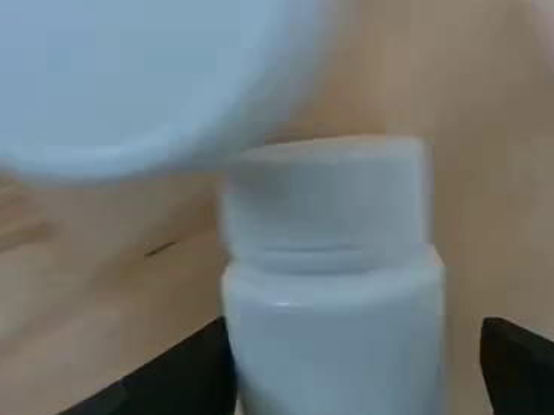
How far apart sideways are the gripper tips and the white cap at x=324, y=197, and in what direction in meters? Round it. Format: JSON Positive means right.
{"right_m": -0.01}

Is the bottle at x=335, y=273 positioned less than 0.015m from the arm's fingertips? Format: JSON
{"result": false}

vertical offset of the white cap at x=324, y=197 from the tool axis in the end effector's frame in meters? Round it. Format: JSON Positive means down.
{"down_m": -0.04}

